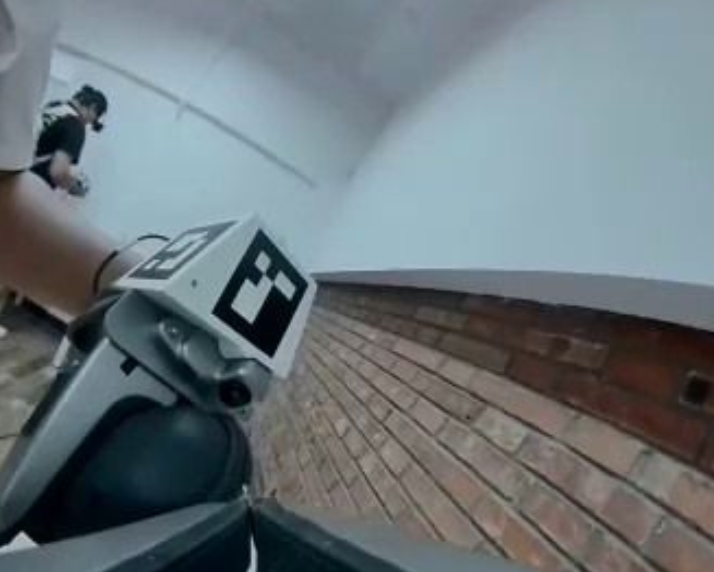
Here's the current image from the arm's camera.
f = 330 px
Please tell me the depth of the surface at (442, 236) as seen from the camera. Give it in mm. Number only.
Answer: 839
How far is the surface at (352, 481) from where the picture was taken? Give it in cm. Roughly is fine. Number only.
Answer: 73
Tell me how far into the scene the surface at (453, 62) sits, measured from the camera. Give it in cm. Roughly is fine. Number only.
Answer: 191
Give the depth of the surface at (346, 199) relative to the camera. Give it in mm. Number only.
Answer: 2307
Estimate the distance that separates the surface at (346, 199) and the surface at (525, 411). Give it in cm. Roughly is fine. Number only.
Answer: 197
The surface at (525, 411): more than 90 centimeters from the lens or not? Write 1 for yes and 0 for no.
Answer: 0
